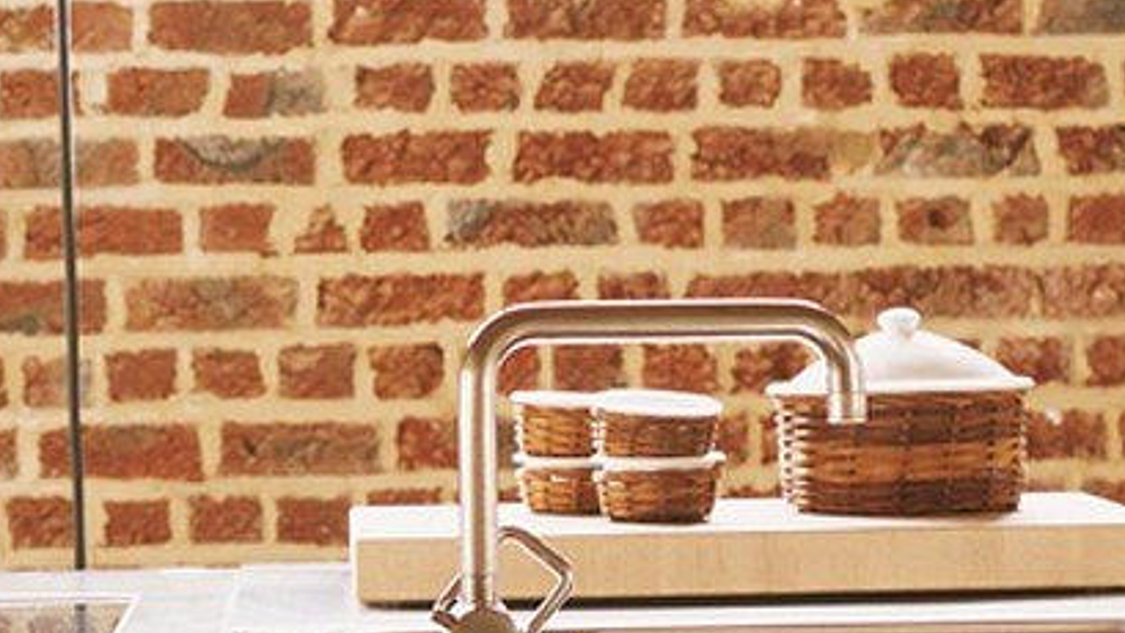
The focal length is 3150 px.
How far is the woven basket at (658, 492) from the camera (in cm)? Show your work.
Endpoints: (595, 494), (721, 487)
Physical size: about 11.6 cm
Size in pixels = sqrt((721 - 595)^2 + (494 - 487)^2) = 126 px
Depth = focal length * physical size / size in pixels = 3150 * 11.6 / 126 = 290.0 cm
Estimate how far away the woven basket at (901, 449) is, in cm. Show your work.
Endpoints: (777, 455), (1027, 455)
Physical size: about 23.3 cm
Size in pixels = 1027 - 777 = 250 px
Depth = focal length * physical size / size in pixels = 3150 * 23.3 / 250 = 293.6 cm
